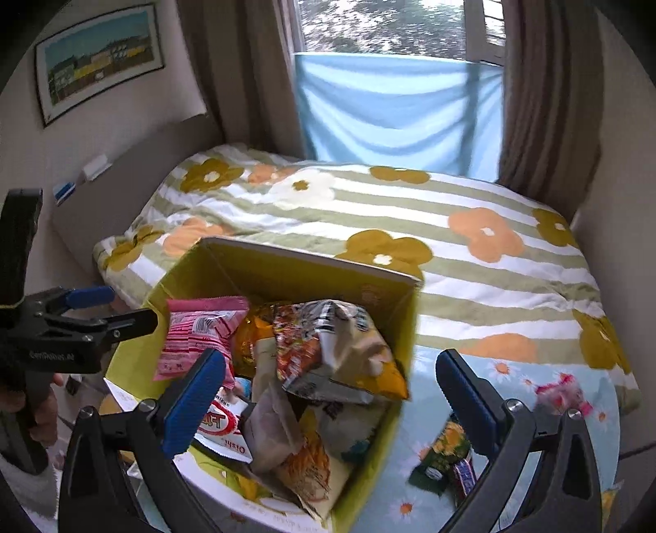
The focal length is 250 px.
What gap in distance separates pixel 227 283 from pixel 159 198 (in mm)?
918

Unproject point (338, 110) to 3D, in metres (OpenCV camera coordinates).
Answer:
(0.063, -0.931, 1.152)

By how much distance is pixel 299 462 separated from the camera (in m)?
0.184

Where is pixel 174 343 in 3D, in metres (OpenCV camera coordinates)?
(-0.169, 0.069, 0.237)

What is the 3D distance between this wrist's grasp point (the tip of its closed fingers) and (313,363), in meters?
0.042

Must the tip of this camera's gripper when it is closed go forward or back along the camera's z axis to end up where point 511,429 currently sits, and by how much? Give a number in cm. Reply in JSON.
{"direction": "back", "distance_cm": 7.8}

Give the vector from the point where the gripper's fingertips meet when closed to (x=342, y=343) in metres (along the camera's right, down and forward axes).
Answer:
(0.010, 0.009, 0.051)

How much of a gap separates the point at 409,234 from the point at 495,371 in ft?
1.791

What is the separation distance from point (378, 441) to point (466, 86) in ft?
4.610

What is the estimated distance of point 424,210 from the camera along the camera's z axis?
0.827 meters

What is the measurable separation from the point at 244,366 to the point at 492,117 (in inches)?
56.86

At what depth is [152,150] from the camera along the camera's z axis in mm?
919

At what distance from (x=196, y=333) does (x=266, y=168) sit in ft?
3.681

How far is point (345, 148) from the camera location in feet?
4.329

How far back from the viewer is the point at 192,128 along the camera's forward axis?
109.0 centimetres

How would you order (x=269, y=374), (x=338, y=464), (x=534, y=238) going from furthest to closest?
(x=534, y=238)
(x=269, y=374)
(x=338, y=464)

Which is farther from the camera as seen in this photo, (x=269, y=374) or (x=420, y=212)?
(x=420, y=212)

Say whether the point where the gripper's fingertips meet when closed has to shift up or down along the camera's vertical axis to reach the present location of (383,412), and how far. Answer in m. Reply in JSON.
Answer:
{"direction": "down", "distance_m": 0.073}

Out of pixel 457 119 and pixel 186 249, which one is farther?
pixel 457 119

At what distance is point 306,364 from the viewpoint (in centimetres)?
16.3

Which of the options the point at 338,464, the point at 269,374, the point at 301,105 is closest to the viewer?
the point at 338,464

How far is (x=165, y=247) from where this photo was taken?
0.712m

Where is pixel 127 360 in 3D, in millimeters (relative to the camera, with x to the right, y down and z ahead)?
(-249, 99, 229)

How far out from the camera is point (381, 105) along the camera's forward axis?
3.482 ft

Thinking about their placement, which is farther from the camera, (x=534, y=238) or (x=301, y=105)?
(x=301, y=105)

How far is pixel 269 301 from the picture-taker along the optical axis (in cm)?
37.9

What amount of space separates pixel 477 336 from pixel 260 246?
49.4cm
